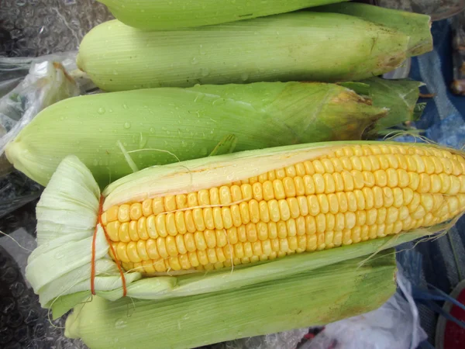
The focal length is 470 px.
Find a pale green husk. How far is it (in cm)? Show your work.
Pixel: (150, 182)
Edge pixels: (39, 244), (442, 226)
Size in the image = sqrt((442 - 39)^2 + (244 - 226)^2) = 403 px
True size: about 20.0 cm
Depth = focal length * true size / size in the image = 470 * 20.0 / 403 = 23.3 cm
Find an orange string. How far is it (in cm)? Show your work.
Pixel: (112, 251)
Edge pixels: (100, 196), (123, 296)
Size in the image = sqrt((123 - 100)^2 + (296 - 196)^2) = 103 px
True size: about 4.9 cm
Depth = focal length * true size / size in the image = 470 * 4.9 / 103 = 22.4 cm
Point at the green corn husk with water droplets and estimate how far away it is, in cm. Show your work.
Pixel: (185, 126)
Edge pixels: (8, 144), (387, 110)
Size in the image = sqrt((387 - 8)^2 + (144 - 110)^2) = 381 px
True size: about 21.1 cm
Depth = focal length * true size / size in the image = 470 * 21.1 / 381 = 26.0 cm
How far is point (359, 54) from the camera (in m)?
0.28
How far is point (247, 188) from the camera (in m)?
0.23
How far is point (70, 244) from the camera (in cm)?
22.4
